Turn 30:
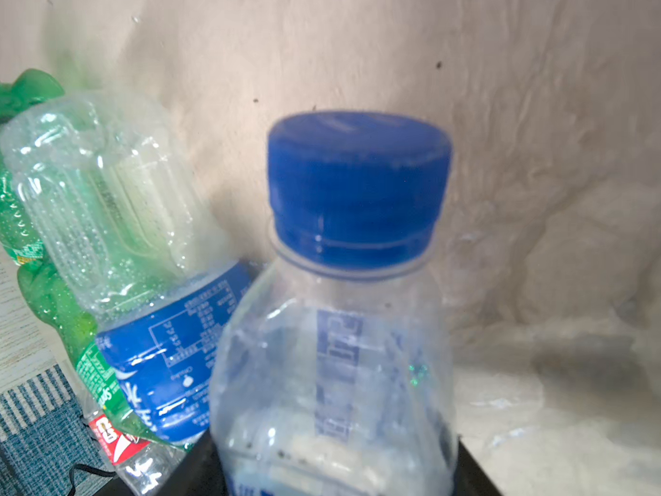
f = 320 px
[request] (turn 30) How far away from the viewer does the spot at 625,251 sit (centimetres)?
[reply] Roughly 8 cm
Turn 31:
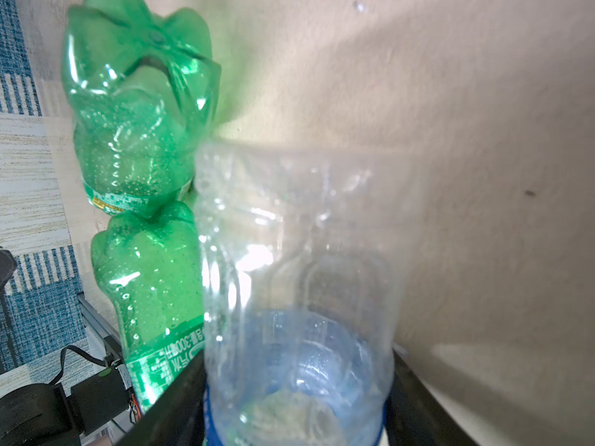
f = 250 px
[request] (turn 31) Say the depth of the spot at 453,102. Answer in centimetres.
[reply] Roughly 7 cm
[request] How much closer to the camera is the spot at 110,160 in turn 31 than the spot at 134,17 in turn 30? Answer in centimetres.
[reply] 3 cm
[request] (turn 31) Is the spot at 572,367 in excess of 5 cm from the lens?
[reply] Yes
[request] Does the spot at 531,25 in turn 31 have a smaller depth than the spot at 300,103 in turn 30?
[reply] Yes
